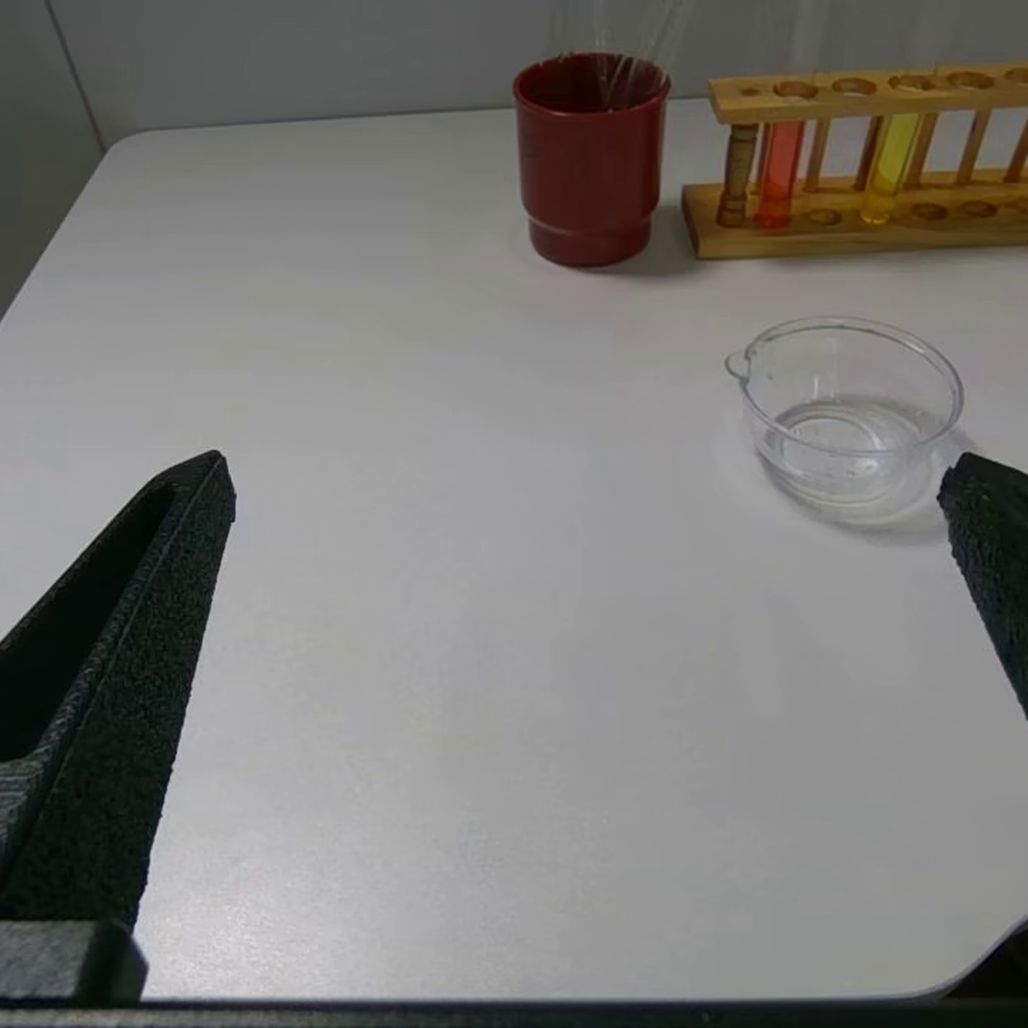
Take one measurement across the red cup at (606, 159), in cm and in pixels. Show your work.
Real size: about 7.3 cm
Edges: (520, 159), (660, 159)
Size in pixels = 660 - 520 = 140 px
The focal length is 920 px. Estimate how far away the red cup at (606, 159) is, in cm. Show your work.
Depth = focal length * real size / size in pixels = 920 * 7.3 / 140 = 48.0 cm
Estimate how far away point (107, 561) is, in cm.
9.7
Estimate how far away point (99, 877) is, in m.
0.082
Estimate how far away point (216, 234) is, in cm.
55.1
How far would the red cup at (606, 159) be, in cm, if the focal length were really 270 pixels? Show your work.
Depth = focal length * real size / size in pixels = 270 * 7.3 / 140 = 14.1 cm
